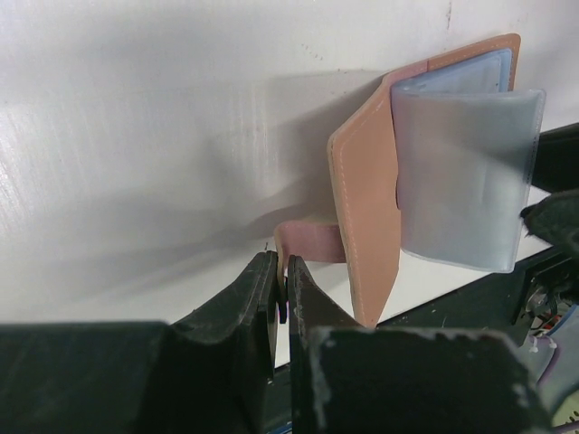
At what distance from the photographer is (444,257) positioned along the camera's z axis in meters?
0.178

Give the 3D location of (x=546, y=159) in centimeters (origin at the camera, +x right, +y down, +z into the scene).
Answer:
(10.7, -2.5, 14.3)

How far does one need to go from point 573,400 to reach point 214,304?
0.760m

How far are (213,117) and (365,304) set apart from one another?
0.325 feet

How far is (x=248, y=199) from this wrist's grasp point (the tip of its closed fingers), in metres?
0.030

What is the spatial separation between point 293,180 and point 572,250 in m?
0.107

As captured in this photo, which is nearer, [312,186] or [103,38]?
[103,38]

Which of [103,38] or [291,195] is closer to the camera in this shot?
[103,38]

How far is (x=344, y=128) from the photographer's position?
0.390 feet

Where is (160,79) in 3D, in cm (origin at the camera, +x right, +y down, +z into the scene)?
(-4.5, -5.0, 12.4)

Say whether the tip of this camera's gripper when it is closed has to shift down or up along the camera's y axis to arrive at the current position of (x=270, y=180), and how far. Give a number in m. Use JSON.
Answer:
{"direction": "up", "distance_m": 0.034}

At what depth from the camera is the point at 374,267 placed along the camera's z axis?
0.508 feet

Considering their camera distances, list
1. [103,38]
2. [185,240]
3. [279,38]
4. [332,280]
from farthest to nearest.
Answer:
1. [332,280]
2. [185,240]
3. [279,38]
4. [103,38]

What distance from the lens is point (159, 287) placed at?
161 millimetres

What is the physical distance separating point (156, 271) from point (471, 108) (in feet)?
0.489

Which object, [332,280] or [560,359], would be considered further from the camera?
[560,359]

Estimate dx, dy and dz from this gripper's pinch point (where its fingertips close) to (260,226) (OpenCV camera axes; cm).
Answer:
(-0.9, -1.3, 2.0)

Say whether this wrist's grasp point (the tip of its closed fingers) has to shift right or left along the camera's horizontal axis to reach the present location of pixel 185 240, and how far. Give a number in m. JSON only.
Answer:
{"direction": "left", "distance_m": 0.041}

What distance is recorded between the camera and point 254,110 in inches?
5.66

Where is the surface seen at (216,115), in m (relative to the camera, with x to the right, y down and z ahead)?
(-0.028, -0.041, 0.138)

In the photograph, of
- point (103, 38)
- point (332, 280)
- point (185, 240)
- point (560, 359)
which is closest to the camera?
point (103, 38)

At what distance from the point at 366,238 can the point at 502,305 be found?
260 mm

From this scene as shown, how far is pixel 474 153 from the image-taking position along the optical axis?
0.482 feet

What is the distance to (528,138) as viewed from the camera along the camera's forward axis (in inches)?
5.43

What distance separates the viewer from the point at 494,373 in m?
0.031

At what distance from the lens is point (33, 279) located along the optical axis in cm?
13.6

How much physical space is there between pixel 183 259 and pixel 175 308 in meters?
0.028
